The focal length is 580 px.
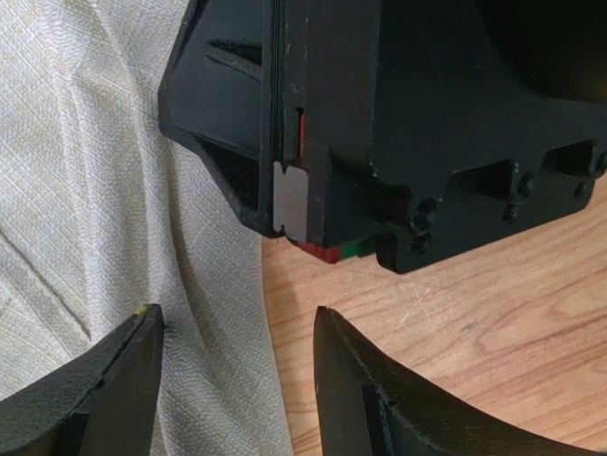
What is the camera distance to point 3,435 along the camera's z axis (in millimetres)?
67

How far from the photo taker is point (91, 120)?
151 millimetres

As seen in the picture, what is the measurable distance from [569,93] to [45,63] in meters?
0.142

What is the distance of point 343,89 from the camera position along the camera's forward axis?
0.062 metres

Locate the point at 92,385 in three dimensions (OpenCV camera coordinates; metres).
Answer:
(-0.034, 0.025, 0.089)

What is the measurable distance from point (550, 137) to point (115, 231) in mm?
115

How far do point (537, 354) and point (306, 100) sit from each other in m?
0.143

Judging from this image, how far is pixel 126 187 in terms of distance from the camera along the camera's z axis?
0.157 m

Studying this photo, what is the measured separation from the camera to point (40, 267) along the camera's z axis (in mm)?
164

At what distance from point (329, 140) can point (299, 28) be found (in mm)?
17

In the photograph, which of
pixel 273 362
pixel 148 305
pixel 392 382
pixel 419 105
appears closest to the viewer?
pixel 419 105

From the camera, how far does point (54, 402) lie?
0.269ft

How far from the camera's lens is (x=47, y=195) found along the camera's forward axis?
0.534ft

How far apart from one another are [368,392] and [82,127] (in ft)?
0.348

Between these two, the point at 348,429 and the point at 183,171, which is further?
the point at 183,171

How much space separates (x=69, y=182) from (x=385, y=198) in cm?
11.8

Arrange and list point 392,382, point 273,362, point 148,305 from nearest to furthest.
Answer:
point 392,382, point 148,305, point 273,362

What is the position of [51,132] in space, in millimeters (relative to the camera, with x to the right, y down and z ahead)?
(-73, -28, 162)

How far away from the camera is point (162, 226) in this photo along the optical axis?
15.7cm

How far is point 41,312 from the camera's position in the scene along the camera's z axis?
0.537 feet

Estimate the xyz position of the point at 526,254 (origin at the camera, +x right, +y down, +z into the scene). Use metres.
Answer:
(0.065, 0.008, 0.179)

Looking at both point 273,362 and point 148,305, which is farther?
point 273,362

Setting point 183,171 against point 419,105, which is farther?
point 183,171
